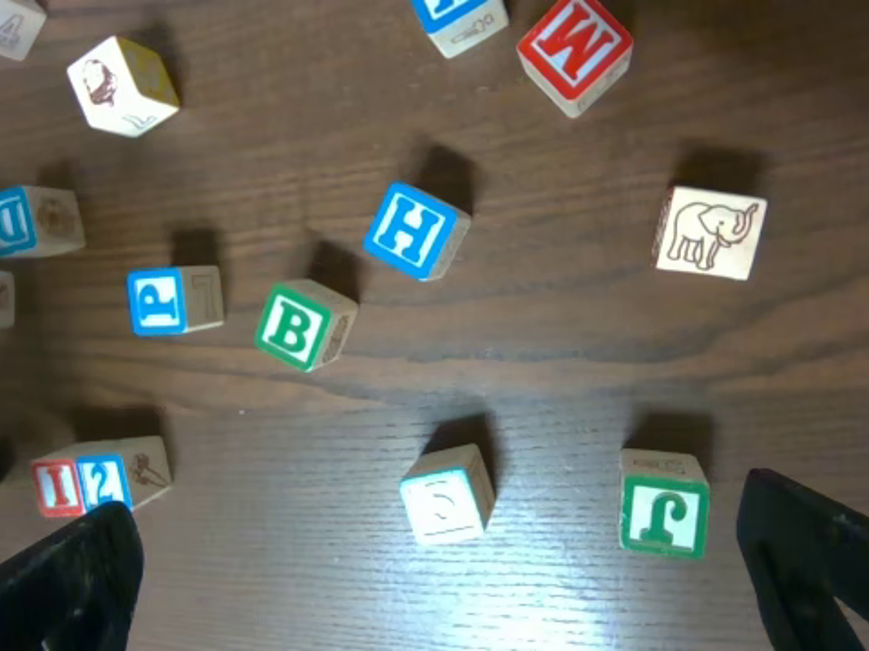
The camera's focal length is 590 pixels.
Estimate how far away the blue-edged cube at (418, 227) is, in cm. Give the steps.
Physical size: about 3.1 cm
Opposite edges: (399, 268), (434, 197)
Apparent size = sqrt((434 - 399)^2 + (268 - 197)^2) = 79 px
Distance = focal length * physical size / apparent size = 590 * 3.1 / 79 = 23.2 cm
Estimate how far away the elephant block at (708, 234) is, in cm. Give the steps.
Physical size: about 2.8 cm
Opposite edges: (703, 273), (715, 193)
Apparent size = sqrt((715 - 703)^2 + (273 - 193)^2) = 81 px
Distance = focal length * physical size / apparent size = 590 * 2.8 / 81 = 20.4 cm
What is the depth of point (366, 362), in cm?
27.5
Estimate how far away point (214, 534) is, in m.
0.312
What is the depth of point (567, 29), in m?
0.206
